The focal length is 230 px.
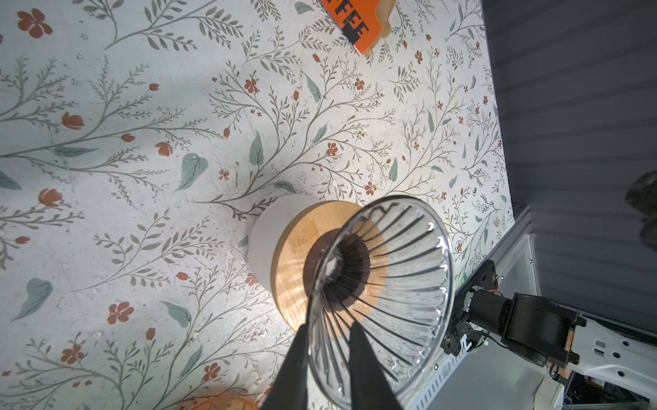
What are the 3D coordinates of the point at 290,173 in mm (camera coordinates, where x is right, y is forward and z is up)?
(-42, 255, 33)

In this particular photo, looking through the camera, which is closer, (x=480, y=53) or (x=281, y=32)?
(x=281, y=32)

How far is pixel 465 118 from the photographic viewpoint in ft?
1.375

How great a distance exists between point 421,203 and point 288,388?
107 millimetres

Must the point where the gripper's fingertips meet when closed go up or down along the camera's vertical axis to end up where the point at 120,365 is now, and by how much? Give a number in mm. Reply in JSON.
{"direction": "down", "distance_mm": 72}

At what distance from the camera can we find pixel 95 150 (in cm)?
17.4

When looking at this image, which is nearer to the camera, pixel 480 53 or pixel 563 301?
pixel 480 53

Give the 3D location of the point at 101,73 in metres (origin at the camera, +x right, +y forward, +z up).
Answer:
(-0.171, 0.174, 0.093)

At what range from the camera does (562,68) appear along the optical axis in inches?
17.06

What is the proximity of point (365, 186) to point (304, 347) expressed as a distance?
0.812 ft

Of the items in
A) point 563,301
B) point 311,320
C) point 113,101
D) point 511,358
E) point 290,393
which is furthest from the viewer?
point 563,301

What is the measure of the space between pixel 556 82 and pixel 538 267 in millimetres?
440

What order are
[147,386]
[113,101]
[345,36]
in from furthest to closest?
[345,36]
[147,386]
[113,101]

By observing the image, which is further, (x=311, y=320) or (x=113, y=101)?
(x=113, y=101)

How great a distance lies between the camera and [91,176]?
174mm

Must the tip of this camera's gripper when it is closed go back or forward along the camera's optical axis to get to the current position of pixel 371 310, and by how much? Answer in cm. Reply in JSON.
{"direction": "forward", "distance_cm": 8.5}

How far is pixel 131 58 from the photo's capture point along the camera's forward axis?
0.597 feet

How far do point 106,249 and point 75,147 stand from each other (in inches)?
2.91

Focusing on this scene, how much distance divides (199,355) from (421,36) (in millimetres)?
474

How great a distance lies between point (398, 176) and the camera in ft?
1.116

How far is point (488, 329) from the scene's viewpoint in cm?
40.1

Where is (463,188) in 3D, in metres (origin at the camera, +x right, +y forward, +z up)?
(0.249, 0.427, 0.029)

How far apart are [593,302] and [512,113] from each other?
1.551ft

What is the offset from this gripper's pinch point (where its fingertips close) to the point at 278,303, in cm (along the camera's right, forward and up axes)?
(-3.3, 5.9, -1.0)

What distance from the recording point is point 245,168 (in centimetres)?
23.0

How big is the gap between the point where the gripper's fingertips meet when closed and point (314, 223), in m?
0.080

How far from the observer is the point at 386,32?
0.889 ft
